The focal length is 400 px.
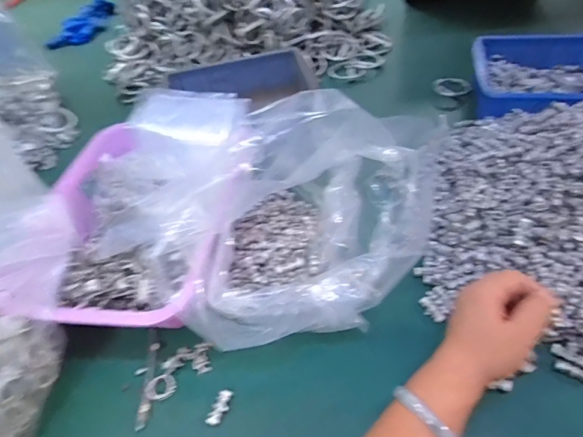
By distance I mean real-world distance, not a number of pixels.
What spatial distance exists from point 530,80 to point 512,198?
30.6cm

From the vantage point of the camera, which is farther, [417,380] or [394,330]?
[394,330]

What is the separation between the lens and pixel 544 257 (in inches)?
15.21

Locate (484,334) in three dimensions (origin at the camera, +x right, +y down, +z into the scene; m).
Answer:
(0.156, 0.093, 0.308)

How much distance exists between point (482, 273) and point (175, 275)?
0.333 meters

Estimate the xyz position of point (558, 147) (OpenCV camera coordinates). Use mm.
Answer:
(312, -83, 442)

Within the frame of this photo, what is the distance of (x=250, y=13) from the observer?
745 mm

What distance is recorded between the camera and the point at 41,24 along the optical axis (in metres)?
1.114

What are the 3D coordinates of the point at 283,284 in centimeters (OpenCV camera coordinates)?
(-0.7, 6.9, 41.5)

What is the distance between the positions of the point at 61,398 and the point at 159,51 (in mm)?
651

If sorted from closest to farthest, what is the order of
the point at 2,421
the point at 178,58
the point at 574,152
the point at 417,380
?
1. the point at 417,380
2. the point at 2,421
3. the point at 574,152
4. the point at 178,58

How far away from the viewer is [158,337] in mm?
439

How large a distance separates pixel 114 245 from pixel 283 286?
0.214 m

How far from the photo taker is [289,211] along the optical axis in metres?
0.519

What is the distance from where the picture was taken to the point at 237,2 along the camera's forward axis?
752 mm

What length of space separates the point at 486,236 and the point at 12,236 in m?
0.481

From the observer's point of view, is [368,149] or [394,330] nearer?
[394,330]

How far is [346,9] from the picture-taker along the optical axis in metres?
0.747

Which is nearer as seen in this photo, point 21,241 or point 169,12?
point 21,241

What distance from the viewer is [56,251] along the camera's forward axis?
0.407m

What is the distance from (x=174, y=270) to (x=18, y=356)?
154 millimetres

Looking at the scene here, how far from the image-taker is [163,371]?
412 mm

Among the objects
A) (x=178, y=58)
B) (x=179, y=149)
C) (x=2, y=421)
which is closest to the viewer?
(x=2, y=421)
